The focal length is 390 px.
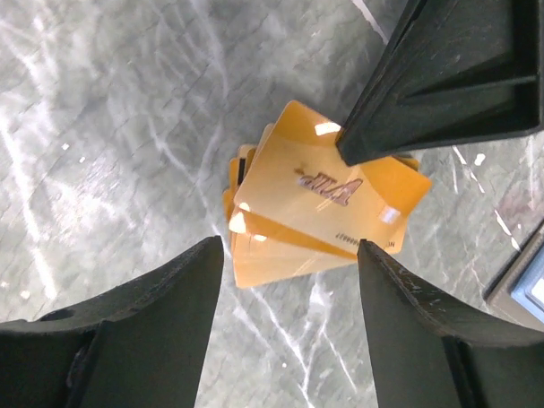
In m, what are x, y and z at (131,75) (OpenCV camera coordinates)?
(-0.057, -0.052, 0.161)

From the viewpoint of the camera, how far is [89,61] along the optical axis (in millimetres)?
157

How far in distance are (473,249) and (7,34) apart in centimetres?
25.5

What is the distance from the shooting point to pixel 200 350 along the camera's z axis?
0.402ft

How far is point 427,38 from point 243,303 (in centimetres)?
15.2

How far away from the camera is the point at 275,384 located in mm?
231

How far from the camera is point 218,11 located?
16.0 cm

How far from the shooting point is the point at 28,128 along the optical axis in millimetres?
160

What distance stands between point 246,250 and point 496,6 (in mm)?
143

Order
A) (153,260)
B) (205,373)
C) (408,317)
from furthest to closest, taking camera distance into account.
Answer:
(205,373), (153,260), (408,317)

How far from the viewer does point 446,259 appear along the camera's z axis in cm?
23.0

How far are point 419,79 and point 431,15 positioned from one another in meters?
0.024

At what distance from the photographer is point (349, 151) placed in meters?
0.169

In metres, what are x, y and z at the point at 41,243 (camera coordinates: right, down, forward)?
(-0.099, 0.017, 0.176)

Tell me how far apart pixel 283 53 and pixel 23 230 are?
135mm

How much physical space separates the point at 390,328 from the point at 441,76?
0.329 feet

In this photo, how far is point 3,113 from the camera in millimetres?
157

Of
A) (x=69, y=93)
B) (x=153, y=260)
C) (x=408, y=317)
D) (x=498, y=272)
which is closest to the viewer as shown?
(x=408, y=317)

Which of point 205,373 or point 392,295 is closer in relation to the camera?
point 392,295

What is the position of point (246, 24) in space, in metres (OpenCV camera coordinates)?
(-0.011, -0.076, 0.164)

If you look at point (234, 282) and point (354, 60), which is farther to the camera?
point (234, 282)

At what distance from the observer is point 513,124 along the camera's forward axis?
14.3cm

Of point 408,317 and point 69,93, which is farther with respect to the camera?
point 69,93
